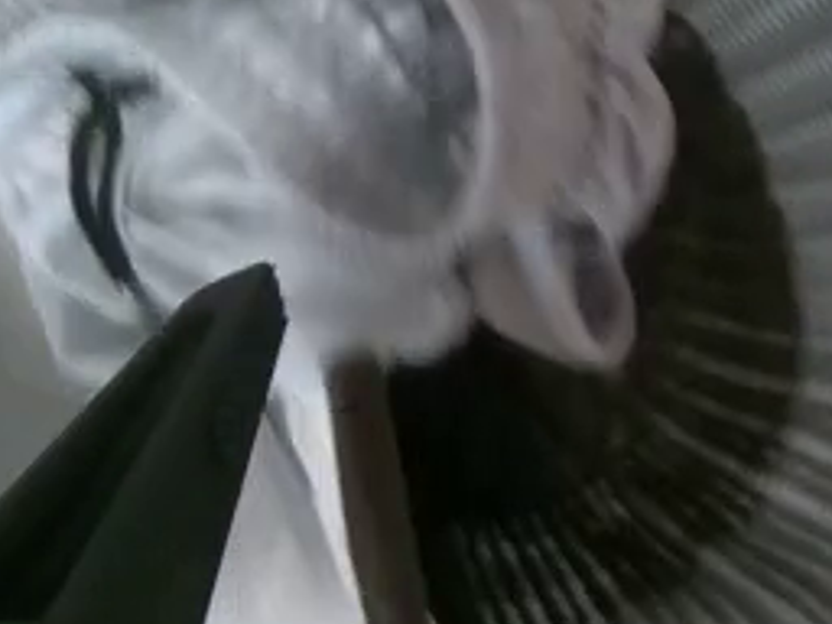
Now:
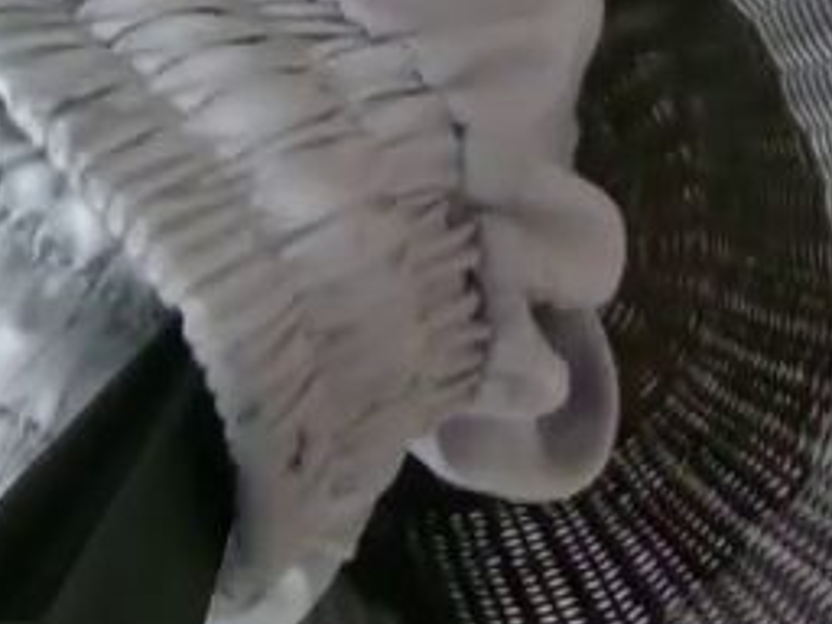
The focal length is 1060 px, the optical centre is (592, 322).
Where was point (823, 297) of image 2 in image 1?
[784, 354]
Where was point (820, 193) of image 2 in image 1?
[789, 262]
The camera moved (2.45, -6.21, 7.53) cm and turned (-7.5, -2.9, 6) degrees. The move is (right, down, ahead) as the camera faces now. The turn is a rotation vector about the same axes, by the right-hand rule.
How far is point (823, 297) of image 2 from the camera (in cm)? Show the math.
Same point in image 1: (784, 354)
Lens distortion: small
With the camera's turn undone = (784, 354) rotated by (7.5, 2.9, -6) degrees = (836, 191)
Shift in y = 191 - 297 = -106 px
Pixels from centre = 191 - 322 = -131 px
Depth = (focal length × move down - pixels from centre × move ahead) / shift = (1060 × (-6.21) - (-131) × 7.53) / (-106) = (-6582.6 - (-986.43)) / (-106) = -5596.17 / (-106) = 52.8 cm
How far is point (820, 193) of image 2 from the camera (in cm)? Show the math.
Same point in image 1: (789, 262)
Lens distortion: small
With the camera's turn undone = (789, 262) rotated by (7.5, 2.9, -6) degrees = (834, 96)
Shift in y = 96 - 193 = -97 px
Pixels from centre = 96 - 322 = -226 px
Depth = (focal length × move down - pixels from centre × move ahead) / shift = (1060 × (-6.21) - (-226) × 7.53) / (-97) = (-6582.6 - (-1701.78)) / (-97) = -4880.82 / (-97) = 50.3 cm
